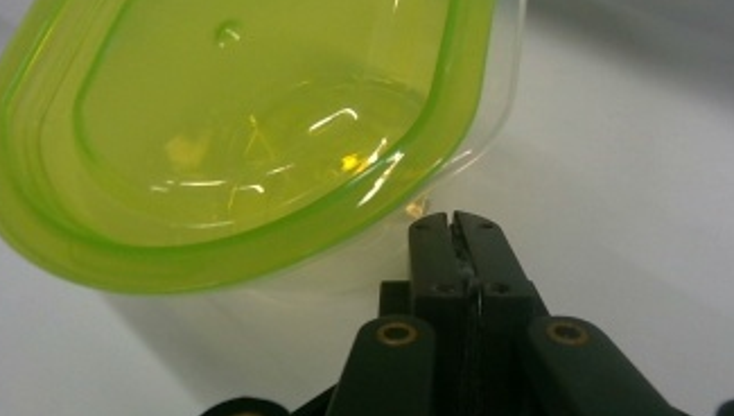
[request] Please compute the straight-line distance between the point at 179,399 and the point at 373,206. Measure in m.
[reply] 0.076 meters
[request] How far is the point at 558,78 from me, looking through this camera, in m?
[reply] 0.141 meters
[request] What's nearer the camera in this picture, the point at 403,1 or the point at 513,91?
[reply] the point at 513,91
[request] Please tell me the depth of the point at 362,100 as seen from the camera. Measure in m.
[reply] 0.160 meters
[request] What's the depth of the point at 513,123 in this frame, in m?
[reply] 0.139 meters
